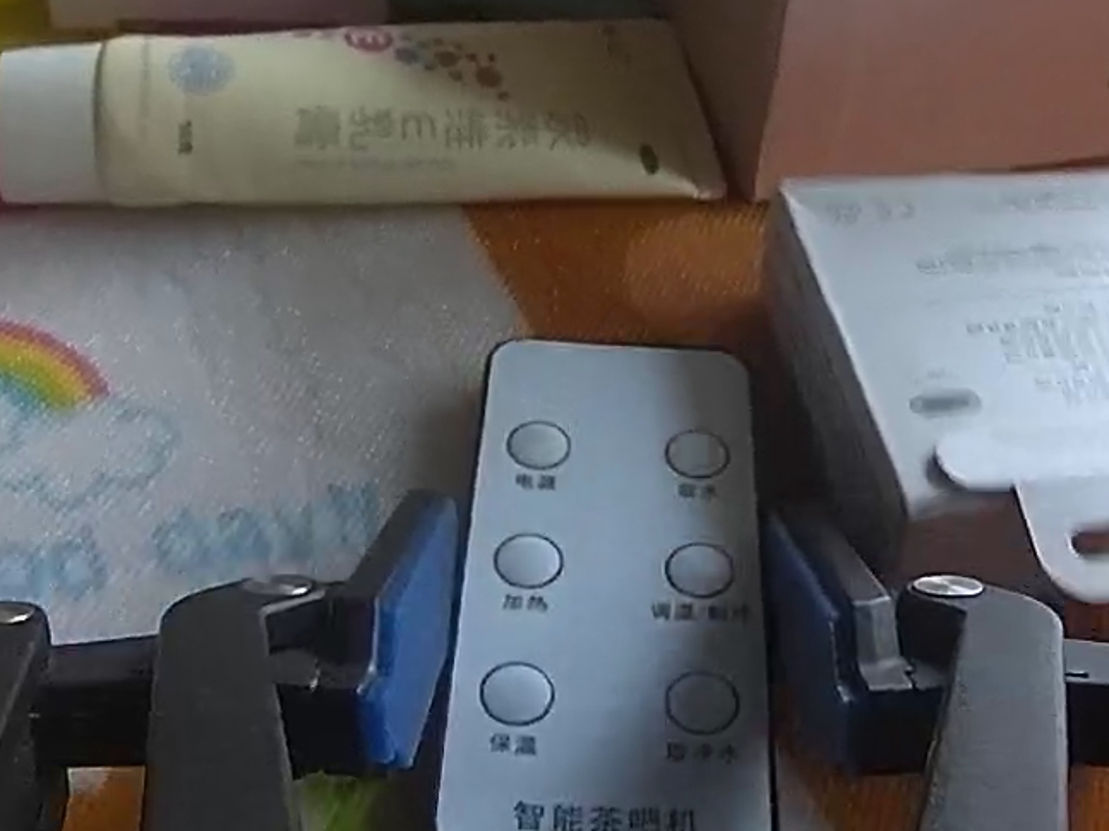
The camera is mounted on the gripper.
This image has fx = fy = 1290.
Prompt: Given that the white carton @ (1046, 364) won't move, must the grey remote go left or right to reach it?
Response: right

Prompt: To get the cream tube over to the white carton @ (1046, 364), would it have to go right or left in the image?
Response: right

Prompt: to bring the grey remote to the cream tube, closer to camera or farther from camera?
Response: farther

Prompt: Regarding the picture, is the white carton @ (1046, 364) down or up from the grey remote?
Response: up

